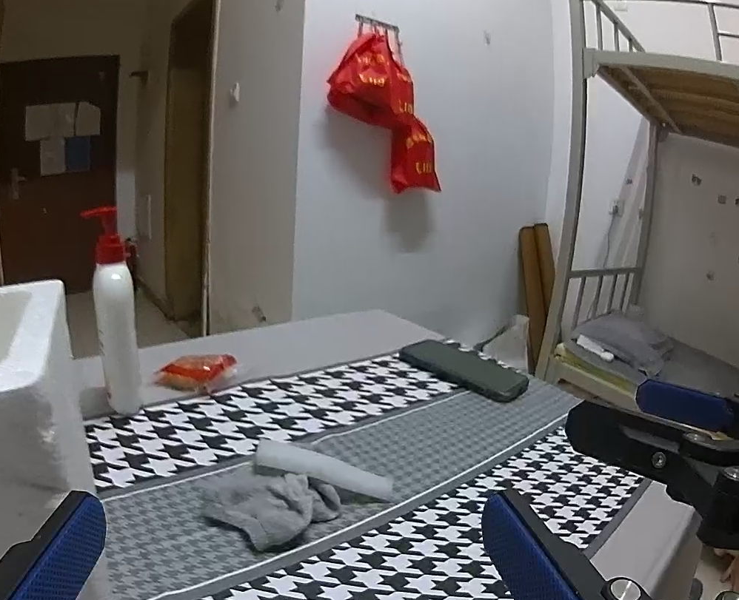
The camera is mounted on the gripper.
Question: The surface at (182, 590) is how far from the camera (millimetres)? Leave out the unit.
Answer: 210

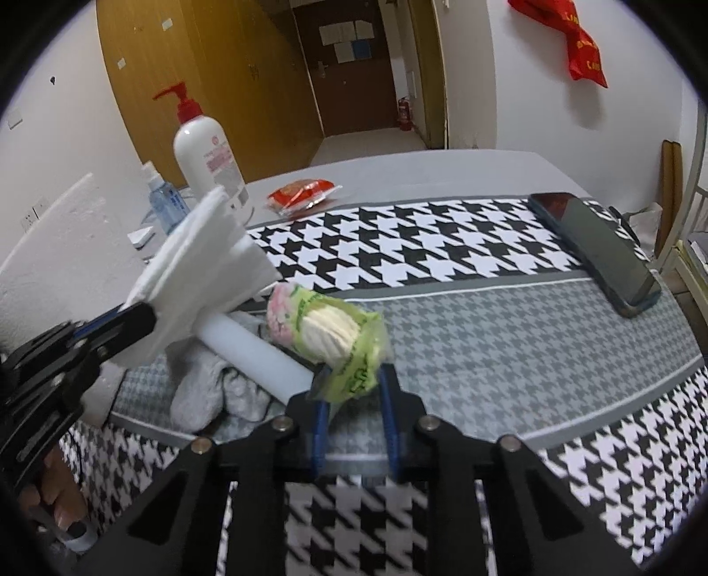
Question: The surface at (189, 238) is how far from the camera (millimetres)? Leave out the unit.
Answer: 114

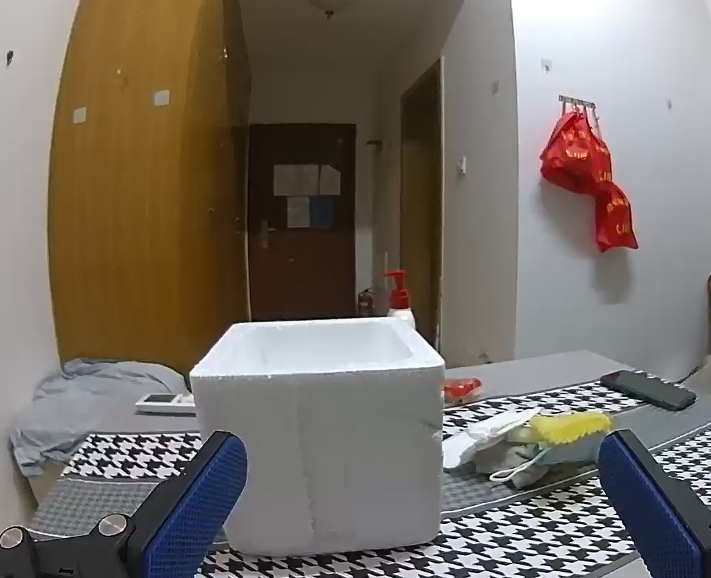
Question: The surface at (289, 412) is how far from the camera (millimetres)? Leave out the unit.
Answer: 278

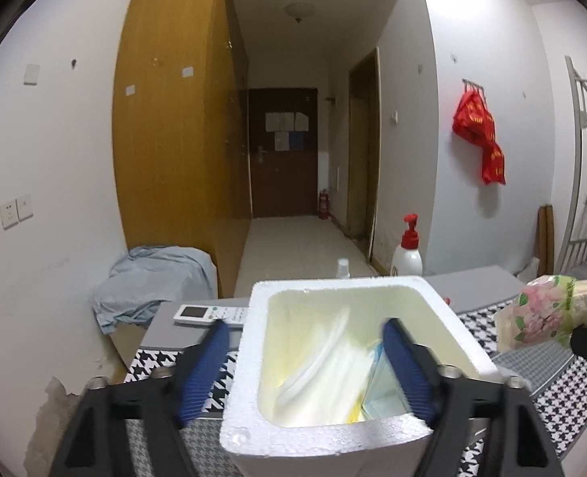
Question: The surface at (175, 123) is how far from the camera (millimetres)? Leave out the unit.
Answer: 1113

